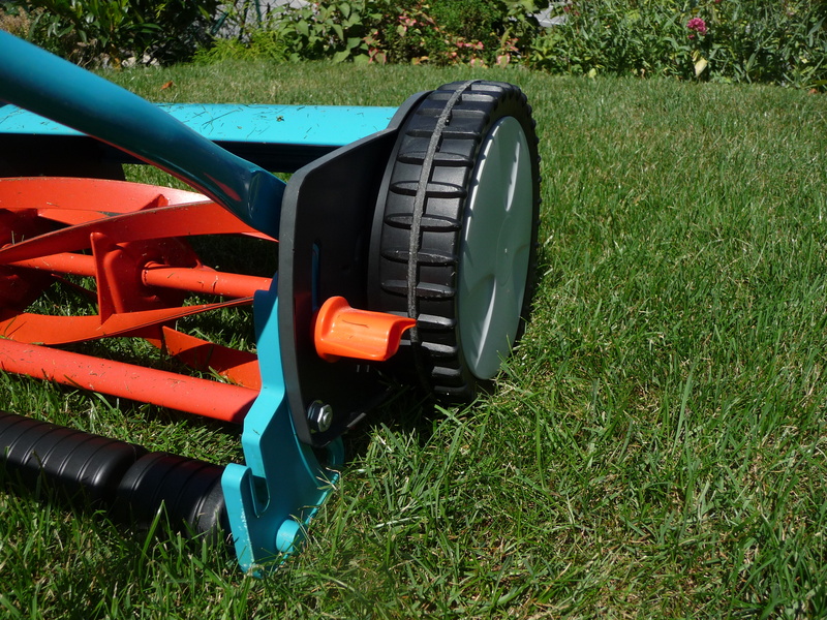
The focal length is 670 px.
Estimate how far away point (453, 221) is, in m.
0.42
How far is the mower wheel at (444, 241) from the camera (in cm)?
44.7
